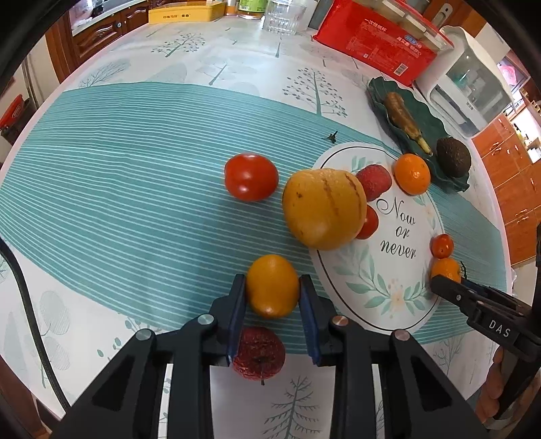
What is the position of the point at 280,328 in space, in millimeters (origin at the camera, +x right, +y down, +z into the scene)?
(7, 64, 124)

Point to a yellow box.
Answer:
(186, 12)

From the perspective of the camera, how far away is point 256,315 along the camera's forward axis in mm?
123

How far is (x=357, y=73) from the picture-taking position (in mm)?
290

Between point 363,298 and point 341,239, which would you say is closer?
point 341,239

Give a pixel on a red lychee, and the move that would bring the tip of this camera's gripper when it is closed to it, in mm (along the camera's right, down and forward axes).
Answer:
(258, 353), offset (-5, 29, -38)

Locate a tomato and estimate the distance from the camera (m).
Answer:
[251, 176], 0.126 m

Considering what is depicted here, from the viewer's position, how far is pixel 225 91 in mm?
185

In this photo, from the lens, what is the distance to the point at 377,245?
16.2cm

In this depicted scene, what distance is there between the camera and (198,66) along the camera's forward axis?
0.196 meters

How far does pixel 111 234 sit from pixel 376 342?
16.7cm

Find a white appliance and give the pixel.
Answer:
(470, 88)

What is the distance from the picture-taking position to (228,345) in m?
0.066

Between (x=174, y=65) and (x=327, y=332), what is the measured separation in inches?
12.56

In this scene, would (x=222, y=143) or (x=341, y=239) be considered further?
(x=222, y=143)

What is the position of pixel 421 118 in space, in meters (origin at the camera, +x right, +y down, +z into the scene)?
(0.296, -0.216, 0.280)

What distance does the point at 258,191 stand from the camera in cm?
13.1

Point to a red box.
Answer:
(375, 36)

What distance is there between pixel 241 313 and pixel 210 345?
0.025 metres

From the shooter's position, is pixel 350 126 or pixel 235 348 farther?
pixel 350 126

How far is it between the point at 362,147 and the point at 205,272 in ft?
0.659

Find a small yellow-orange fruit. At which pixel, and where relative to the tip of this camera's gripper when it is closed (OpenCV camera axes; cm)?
(272, 285), offset (0.2, -0.6, -2.9)

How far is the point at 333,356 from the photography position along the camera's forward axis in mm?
63
